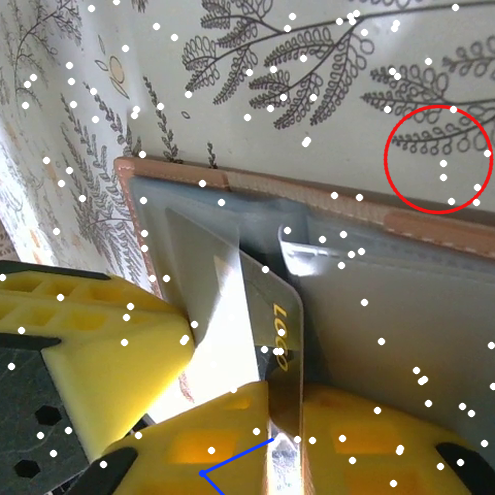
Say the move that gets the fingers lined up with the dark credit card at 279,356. The lateral and vertical move bringing the gripper in line with the dark credit card at 279,356 is 0.1 cm to the left and 1.4 cm up.
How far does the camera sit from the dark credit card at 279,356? The dark credit card at 279,356 is at a depth of 8.7 cm.
